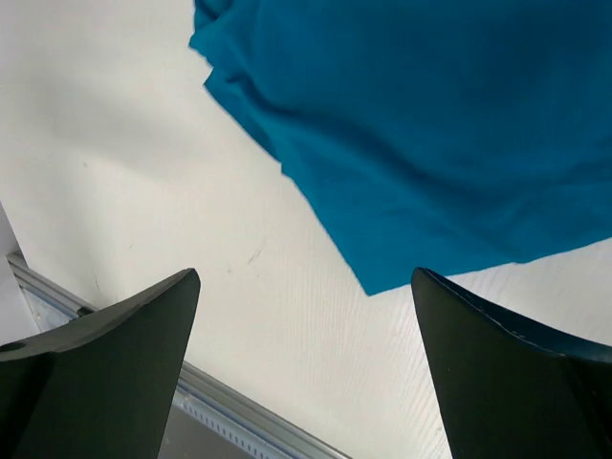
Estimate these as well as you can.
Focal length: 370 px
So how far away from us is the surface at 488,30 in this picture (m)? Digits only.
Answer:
0.183
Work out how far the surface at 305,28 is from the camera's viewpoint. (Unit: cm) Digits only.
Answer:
22.6
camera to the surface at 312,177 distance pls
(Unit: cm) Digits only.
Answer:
26.2
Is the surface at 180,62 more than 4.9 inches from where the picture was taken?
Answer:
Yes.
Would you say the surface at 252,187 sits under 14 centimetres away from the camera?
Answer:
No.
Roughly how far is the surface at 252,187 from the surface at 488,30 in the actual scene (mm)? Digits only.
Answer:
200
